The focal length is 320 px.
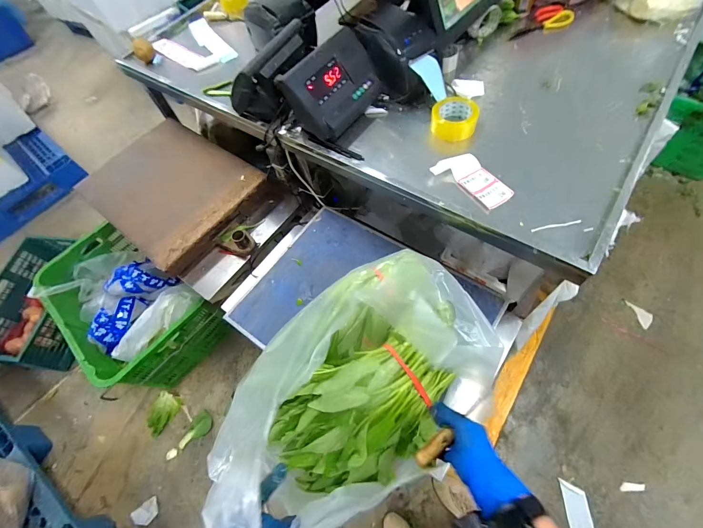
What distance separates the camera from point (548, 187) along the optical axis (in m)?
0.704

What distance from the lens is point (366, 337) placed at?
65.2 cm

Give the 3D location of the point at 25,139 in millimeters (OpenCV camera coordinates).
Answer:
(-1932, -736, 1913)

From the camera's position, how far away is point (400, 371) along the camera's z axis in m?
0.594

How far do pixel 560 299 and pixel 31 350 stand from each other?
1.984 metres

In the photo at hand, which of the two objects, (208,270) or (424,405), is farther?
(208,270)

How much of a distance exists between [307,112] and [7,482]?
1.501 metres

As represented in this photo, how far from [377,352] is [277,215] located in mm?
764

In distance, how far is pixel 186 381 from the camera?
138.3 centimetres

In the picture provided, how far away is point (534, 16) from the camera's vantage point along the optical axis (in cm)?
104.1

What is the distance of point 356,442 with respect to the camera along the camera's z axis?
58.2 centimetres

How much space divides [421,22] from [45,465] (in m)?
2.014

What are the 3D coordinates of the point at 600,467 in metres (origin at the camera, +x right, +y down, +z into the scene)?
(0.878, 0.715, 1.135)

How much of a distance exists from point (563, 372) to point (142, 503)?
5.556ft

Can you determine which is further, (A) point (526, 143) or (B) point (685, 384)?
(B) point (685, 384)

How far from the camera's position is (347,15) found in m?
1.120

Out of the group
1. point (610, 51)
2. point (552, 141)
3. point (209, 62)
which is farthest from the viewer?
point (209, 62)

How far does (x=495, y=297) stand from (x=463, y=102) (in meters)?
0.498

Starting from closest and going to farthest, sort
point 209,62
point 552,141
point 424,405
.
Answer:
1. point 424,405
2. point 552,141
3. point 209,62

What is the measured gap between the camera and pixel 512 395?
49.69 inches

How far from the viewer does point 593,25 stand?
100.3 centimetres

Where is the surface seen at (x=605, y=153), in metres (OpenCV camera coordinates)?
(0.571, -0.248, 0.725)

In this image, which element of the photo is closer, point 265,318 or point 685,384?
point 265,318
